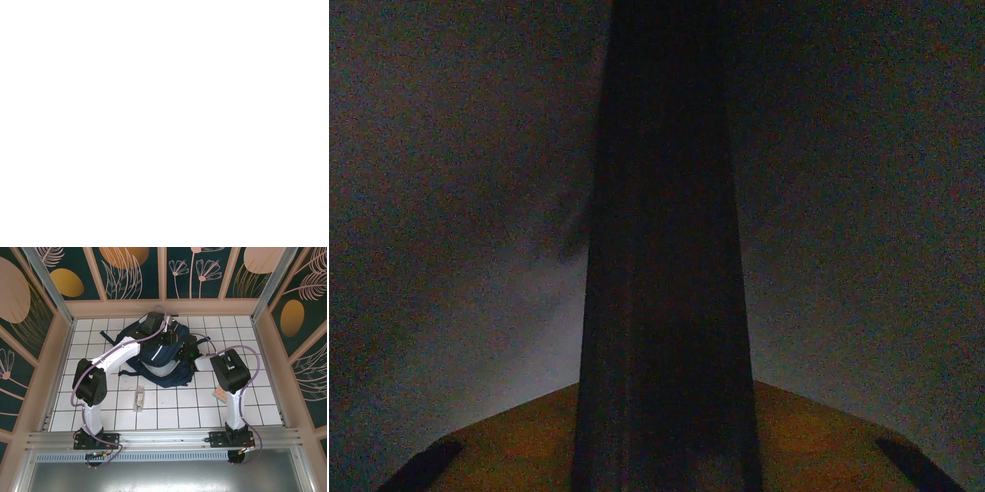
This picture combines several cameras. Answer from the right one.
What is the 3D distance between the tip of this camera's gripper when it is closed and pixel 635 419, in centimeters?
3.3

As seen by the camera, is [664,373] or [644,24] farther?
[644,24]

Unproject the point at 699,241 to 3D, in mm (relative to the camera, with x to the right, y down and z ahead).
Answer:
(8, -2, 73)

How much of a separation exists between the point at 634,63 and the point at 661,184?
0.030 metres

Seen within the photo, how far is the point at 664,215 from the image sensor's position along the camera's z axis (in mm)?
75

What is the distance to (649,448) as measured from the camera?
0.199 feet

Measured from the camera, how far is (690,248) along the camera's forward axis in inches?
2.87

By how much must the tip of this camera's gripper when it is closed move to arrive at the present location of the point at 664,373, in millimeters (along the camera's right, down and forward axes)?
(-1, -15, -28)

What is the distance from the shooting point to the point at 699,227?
0.244 feet

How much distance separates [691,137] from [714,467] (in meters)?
0.059

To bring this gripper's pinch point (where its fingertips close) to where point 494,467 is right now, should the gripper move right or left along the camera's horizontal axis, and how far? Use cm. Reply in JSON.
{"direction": "left", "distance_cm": 2.6}

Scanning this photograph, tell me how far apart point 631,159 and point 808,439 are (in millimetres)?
58

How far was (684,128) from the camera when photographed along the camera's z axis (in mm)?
82

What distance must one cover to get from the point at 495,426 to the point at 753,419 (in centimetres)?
4.4

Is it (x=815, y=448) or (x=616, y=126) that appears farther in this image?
(x=616, y=126)

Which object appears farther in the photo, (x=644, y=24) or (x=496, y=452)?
(x=644, y=24)

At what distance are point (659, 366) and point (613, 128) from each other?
0.154 ft

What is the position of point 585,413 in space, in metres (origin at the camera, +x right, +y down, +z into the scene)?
(-0.011, 0.026, 0.064)

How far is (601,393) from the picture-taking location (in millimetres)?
64

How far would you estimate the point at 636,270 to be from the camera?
0.070m

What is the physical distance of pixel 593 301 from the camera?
70mm

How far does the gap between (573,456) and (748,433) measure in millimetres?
27

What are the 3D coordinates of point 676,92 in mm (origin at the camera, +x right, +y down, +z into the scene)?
(4, -33, 85)

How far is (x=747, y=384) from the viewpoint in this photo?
2.57 inches
